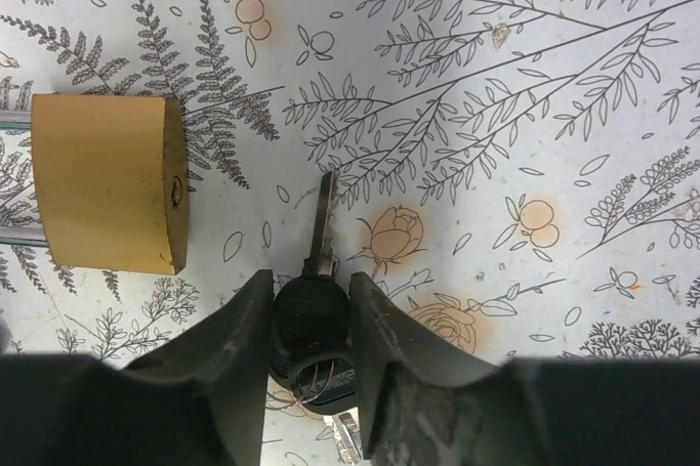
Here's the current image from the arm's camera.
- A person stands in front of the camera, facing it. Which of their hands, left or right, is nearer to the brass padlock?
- right
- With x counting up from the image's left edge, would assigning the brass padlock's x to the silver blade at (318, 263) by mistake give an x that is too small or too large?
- too small
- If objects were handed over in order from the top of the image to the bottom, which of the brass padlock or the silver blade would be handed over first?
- the brass padlock
